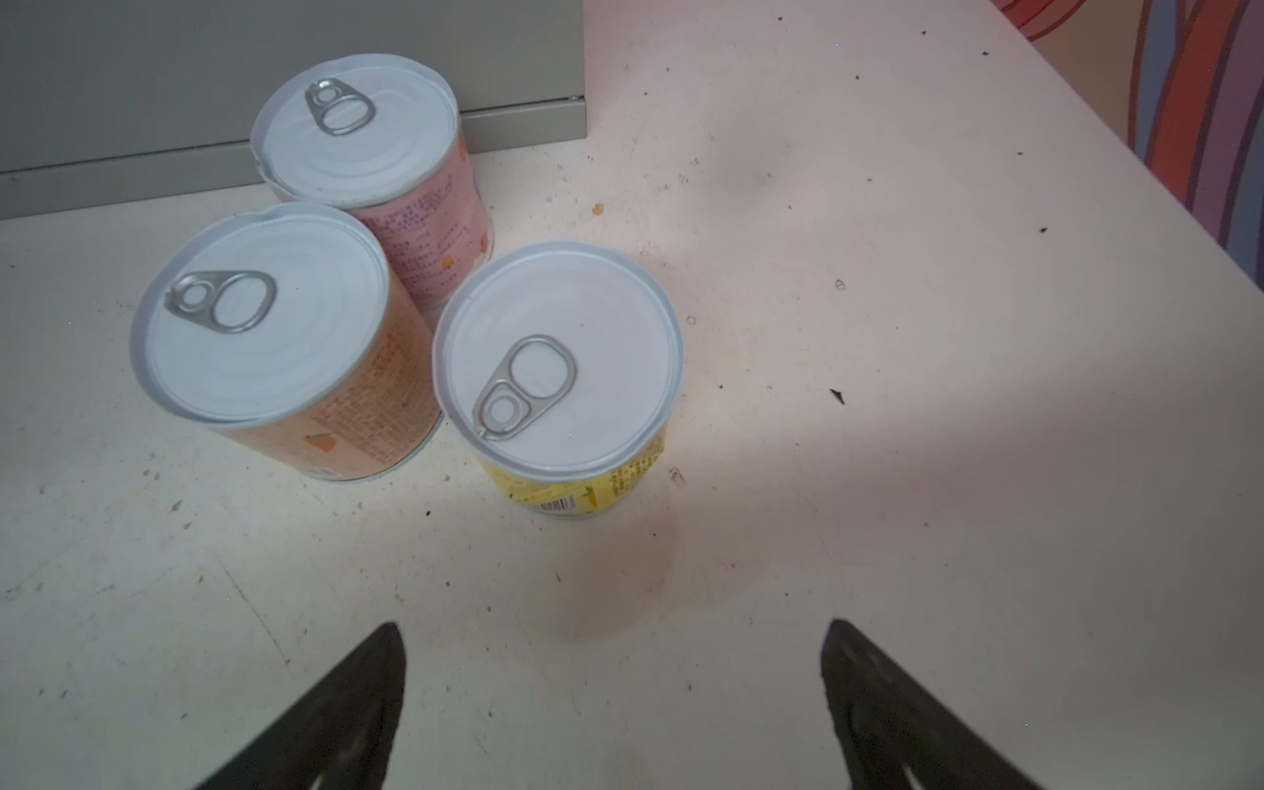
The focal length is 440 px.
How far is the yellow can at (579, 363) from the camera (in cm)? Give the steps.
Physical span ≈ 7.2 cm
Edge pixels: (468, 441), (669, 302)
Span in pixels = √((669 - 468)² + (441 - 302)²) = 244 px
Depth = focal length × physical span / span in pixels = 440 × 7.2 / 244 = 13.0 cm
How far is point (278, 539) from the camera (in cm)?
16.9
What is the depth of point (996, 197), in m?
0.241
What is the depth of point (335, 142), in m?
0.165
